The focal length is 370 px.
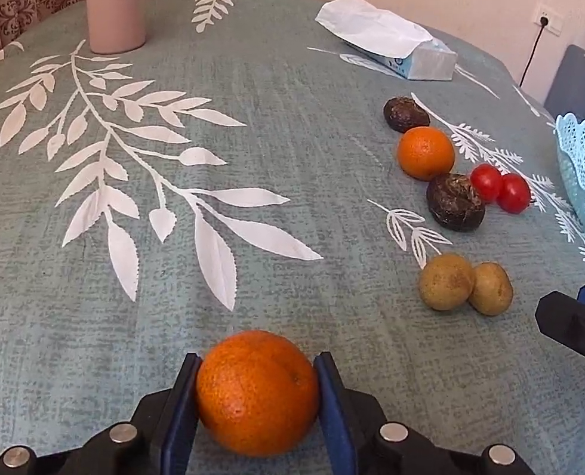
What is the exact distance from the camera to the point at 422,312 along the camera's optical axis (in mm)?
166

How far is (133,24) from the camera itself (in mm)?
321

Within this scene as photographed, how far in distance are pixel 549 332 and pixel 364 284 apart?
90mm

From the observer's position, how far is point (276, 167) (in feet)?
0.720

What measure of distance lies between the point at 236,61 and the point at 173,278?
25.4cm

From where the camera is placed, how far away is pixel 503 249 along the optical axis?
0.692ft

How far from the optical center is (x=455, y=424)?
0.124 meters

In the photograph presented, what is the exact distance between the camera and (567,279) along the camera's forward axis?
0.207 metres

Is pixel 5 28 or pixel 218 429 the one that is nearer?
pixel 218 429

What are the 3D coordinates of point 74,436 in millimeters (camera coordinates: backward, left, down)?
(-95, 73, 67)

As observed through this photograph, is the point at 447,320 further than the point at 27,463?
Yes

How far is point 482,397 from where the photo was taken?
134 millimetres

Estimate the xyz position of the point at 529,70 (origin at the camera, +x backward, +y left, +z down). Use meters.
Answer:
(-1.185, -0.996, -0.712)

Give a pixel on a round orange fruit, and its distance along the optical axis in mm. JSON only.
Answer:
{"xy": [256, 393], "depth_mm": 90}

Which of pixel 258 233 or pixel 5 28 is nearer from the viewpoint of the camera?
pixel 258 233

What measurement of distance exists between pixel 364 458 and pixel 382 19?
41.7cm

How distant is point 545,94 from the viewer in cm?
126.8

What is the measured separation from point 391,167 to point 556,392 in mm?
176
